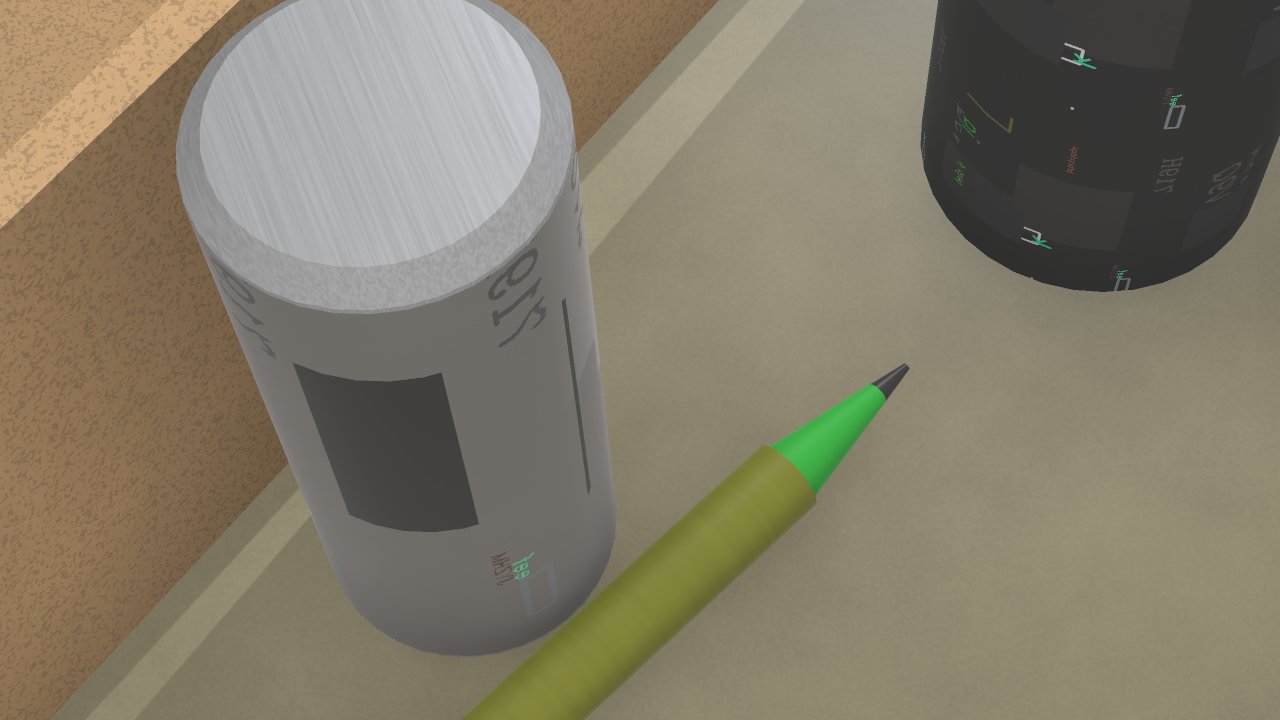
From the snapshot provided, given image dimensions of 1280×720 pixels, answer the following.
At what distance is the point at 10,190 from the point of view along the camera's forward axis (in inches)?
12.02

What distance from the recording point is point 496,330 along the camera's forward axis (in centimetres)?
29.8

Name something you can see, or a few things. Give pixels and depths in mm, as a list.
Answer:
- can (414, 304): 283 mm

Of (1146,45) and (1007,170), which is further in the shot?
(1007,170)

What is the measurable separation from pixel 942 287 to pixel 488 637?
0.375 feet

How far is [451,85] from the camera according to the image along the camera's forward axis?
29.4 centimetres

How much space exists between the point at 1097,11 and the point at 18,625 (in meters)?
0.202

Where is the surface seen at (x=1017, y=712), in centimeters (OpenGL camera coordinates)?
(6.6, -6.2, -39.0)

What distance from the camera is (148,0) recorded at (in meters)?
0.466

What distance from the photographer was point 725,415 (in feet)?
1.376

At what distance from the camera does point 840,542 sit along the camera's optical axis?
0.406 meters

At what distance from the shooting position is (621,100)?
45.2 cm

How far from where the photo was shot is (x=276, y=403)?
32.4 cm

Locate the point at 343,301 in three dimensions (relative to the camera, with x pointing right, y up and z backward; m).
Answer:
(-0.038, 0.007, -0.283)

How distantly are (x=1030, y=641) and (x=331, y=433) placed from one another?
14.3cm

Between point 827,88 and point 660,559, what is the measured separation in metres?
0.116

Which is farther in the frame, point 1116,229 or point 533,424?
point 1116,229

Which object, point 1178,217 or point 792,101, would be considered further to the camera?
point 792,101
